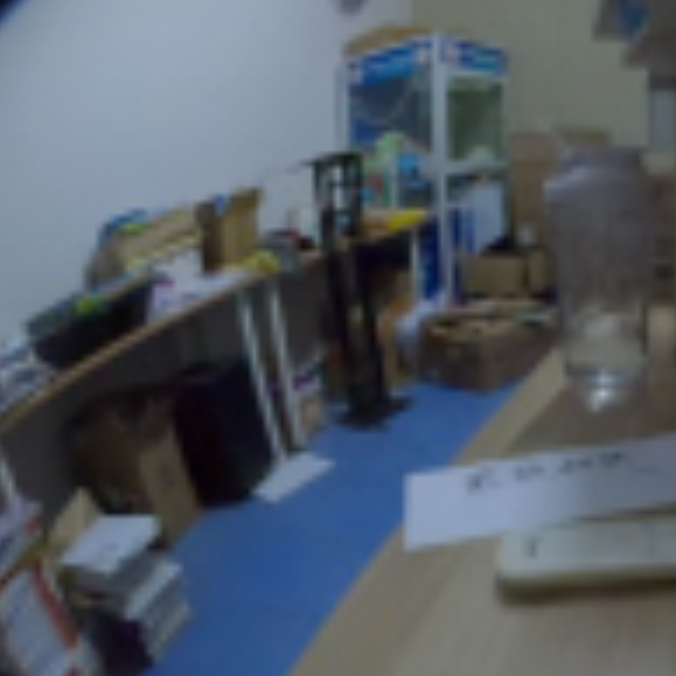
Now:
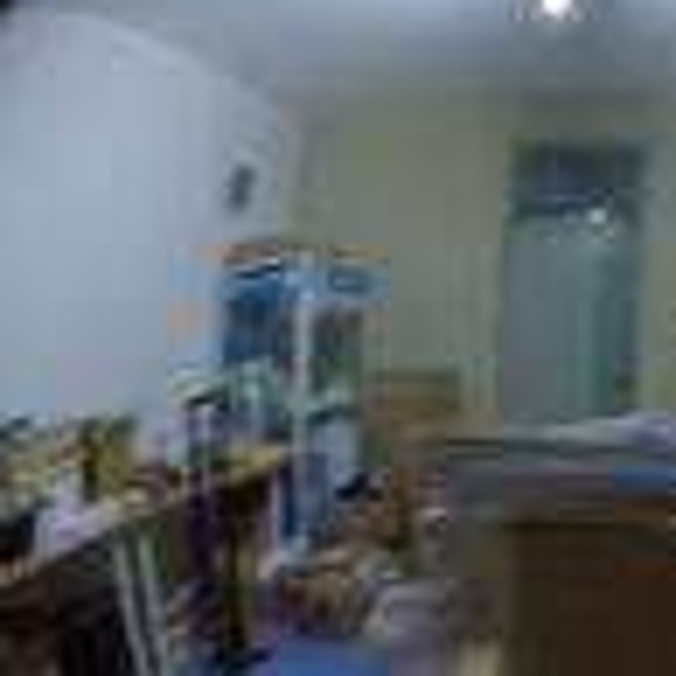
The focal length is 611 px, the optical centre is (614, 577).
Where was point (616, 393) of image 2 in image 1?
out of view
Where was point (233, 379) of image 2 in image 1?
[365, 151]
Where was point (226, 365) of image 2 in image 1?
[355, 143]
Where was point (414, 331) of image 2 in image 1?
[558, 100]
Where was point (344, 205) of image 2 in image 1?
out of view
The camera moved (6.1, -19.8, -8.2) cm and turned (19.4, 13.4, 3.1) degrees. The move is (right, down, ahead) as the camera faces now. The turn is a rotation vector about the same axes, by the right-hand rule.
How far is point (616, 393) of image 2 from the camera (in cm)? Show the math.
In image 1: out of view, so can't triangulate
Depth by eye: about 366.9 cm
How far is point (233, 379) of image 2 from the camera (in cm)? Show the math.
In image 1: (365, 151)
Lens distortion: too large to triangulate
Depth by eye: about 275.6 cm
